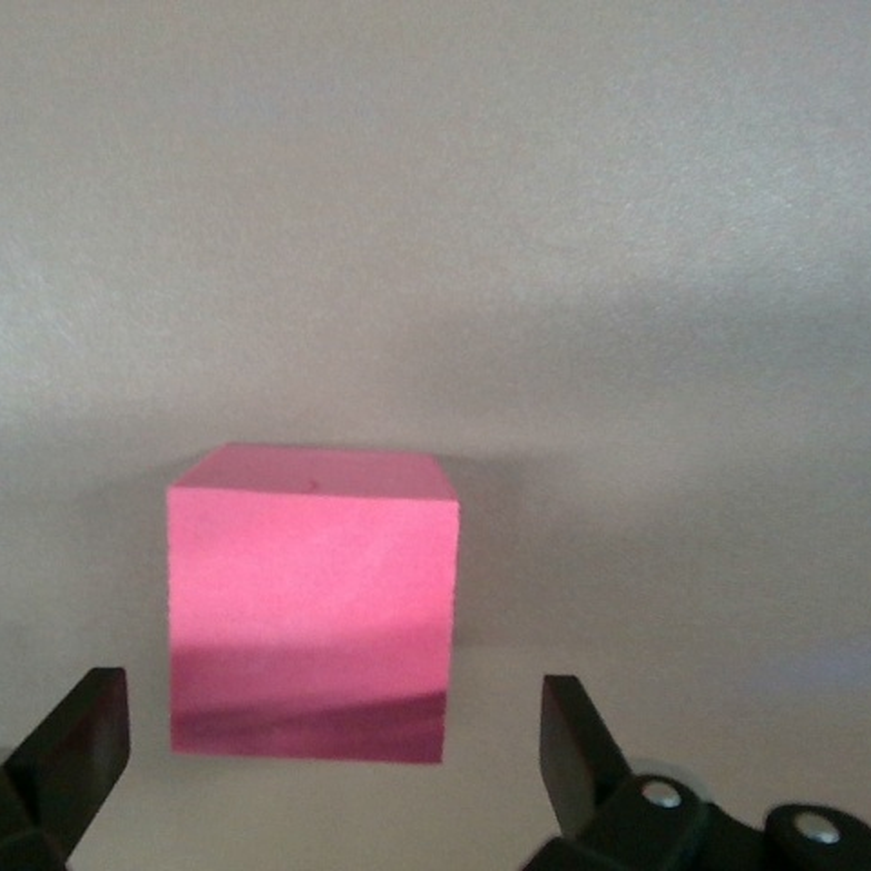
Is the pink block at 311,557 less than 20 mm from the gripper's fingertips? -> No
